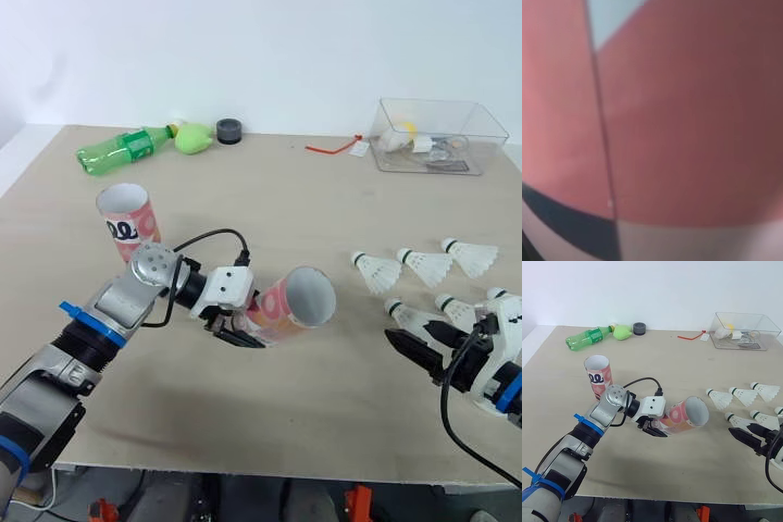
d(the spot at pixel <662, 119>, the tube located at <701, 88>): 5 mm
depth to the spot at pixel <654, 34>: 42 mm
the spot at pixel <702, 14>–the spot at pixel <654, 34> distance: 5 mm
